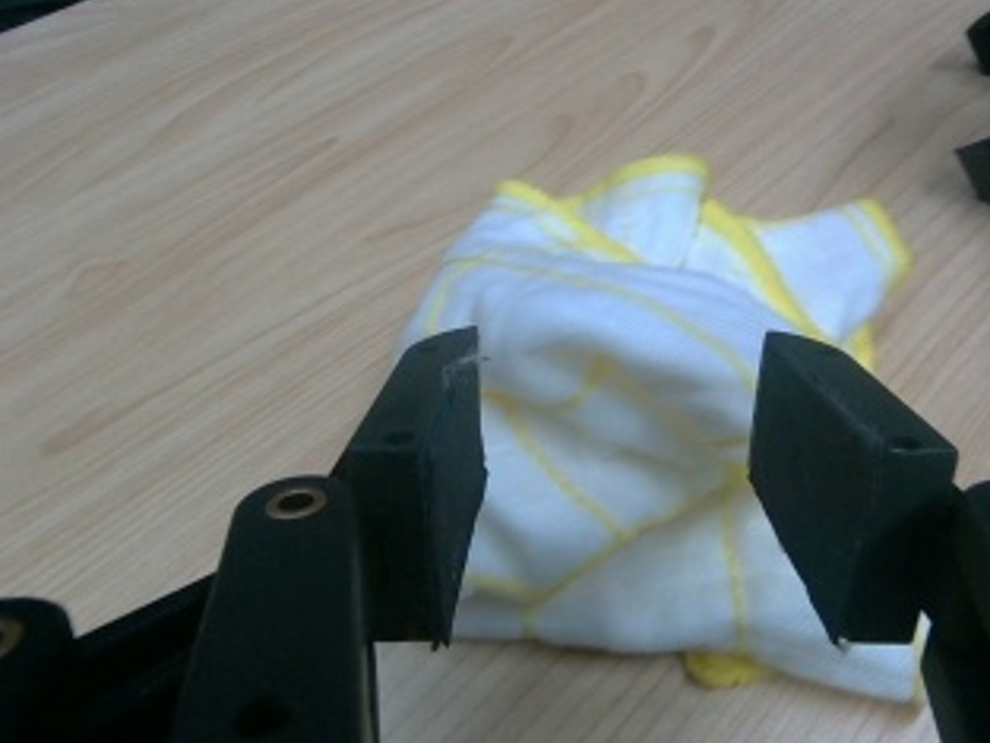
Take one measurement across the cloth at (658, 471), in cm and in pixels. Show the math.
Actual span ≈ 13.3 cm
Edge pixels: (651, 160), (663, 650)
Span in the image = √((663 − 651)² + (650 − 160)²) = 490 px
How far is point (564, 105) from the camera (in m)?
0.28
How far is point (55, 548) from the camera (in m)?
0.18
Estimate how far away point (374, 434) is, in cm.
7.7
